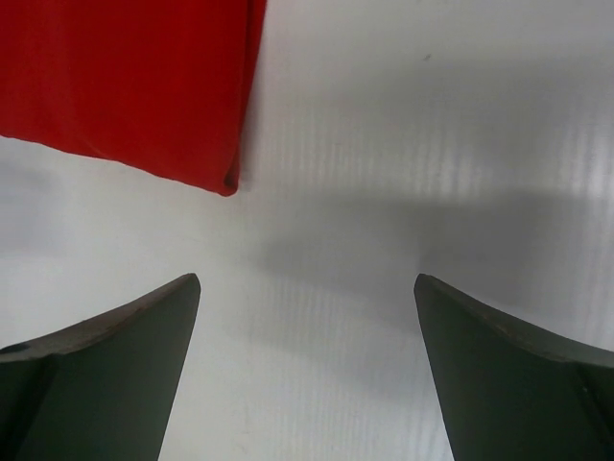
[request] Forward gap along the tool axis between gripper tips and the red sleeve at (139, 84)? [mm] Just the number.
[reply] 95
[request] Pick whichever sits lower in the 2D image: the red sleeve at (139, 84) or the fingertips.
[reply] the fingertips
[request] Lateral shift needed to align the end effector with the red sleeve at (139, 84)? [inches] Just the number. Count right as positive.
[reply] -3.3
